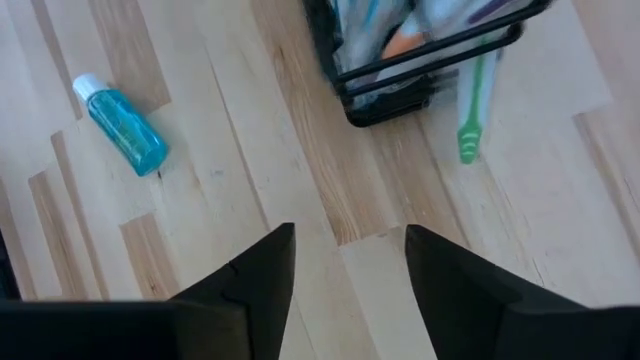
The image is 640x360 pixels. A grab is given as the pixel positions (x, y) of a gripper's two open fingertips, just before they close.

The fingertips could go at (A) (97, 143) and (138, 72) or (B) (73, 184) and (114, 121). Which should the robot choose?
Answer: A

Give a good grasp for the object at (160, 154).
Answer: [[109, 144], [147, 98]]

